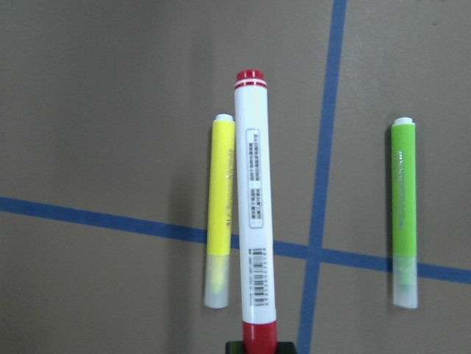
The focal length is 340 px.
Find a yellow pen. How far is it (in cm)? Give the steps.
Position in the image: (223, 139)
Opposite edges: (215, 308), (224, 115)
Size in pixels = sqrt((224 - 215)^2 + (308 - 115)^2) = 193 px
Physical size ≈ 13.2 cm
Distance = focal length * physical size / size in pixels = 340 * 13.2 / 193 = 23.3 cm
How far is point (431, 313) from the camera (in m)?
0.24
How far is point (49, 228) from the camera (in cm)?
24.2
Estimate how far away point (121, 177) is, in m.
0.25
